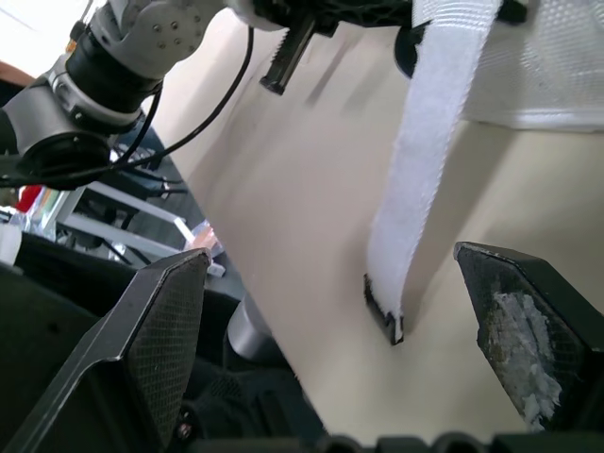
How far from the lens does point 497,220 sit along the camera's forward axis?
0.127 m

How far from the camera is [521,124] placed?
0.131 meters

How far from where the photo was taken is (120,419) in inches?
2.43

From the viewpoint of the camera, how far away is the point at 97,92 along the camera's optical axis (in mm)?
268

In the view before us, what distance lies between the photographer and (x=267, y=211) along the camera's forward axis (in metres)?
0.231

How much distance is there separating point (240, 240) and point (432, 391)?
0.155 meters

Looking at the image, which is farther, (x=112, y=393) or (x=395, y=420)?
(x=395, y=420)

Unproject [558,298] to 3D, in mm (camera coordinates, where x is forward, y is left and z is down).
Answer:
(67, -46, 12)

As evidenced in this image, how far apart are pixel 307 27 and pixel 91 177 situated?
0.207 m

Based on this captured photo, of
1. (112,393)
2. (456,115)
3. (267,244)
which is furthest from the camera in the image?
(267,244)

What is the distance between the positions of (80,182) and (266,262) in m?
0.183

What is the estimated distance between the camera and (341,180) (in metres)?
0.192

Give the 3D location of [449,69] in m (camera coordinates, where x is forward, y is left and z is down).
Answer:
(0.093, -0.037, -0.041)

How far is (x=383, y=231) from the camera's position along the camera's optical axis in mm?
127

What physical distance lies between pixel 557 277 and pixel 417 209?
0.141ft

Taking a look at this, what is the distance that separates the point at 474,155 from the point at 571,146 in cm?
3.2

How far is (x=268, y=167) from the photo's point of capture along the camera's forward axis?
0.822ft

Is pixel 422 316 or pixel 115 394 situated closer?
pixel 115 394

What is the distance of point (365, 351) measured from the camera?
0.470 feet

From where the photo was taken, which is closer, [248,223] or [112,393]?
[112,393]

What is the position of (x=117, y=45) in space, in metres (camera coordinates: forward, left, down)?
(0.244, 0.125, -0.124)

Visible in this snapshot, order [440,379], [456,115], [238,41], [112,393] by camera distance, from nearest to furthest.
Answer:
[112,393]
[456,115]
[440,379]
[238,41]

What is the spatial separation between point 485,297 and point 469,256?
1.3 cm
